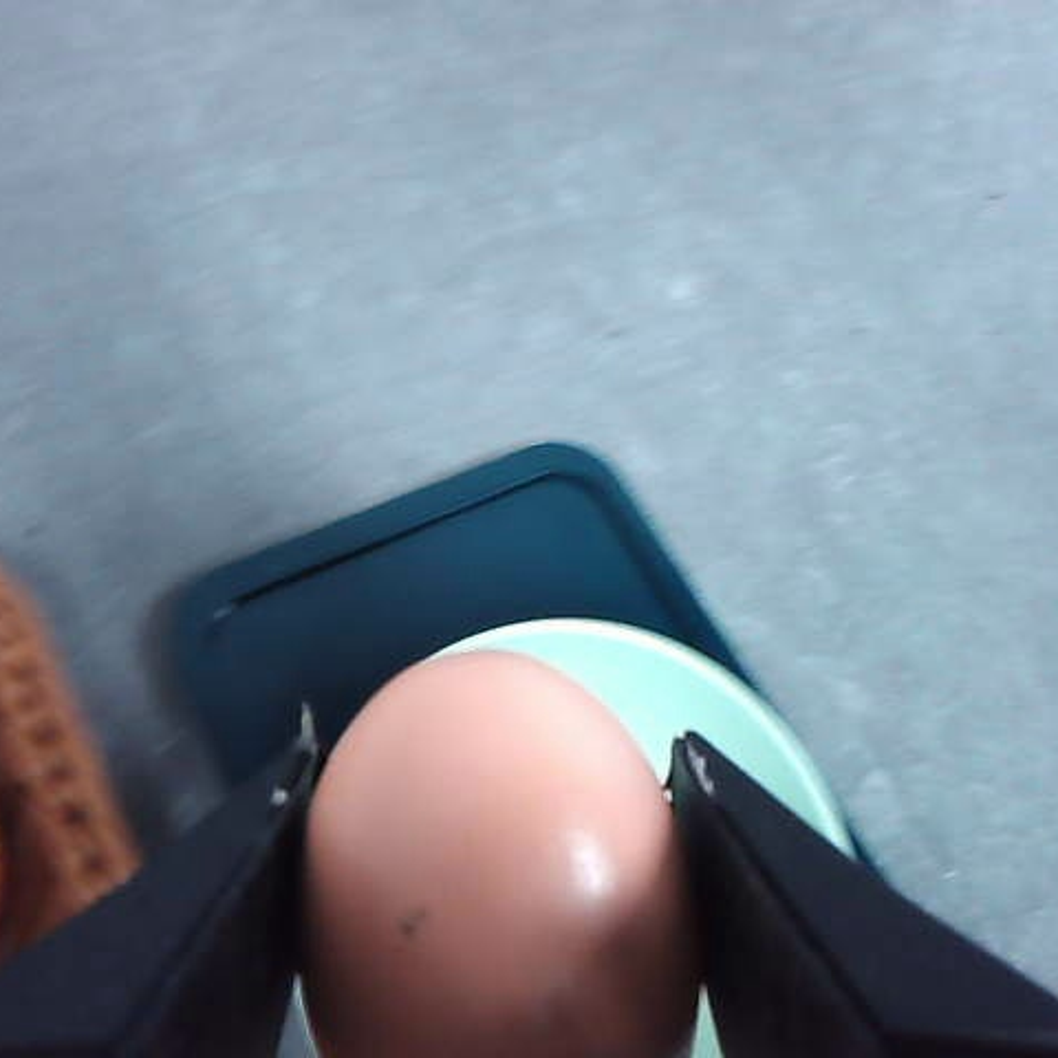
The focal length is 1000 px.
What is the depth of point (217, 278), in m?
0.388
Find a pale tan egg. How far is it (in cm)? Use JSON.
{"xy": [501, 891], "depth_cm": 9.6}
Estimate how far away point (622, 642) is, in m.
0.279
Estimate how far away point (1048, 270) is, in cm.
48.0
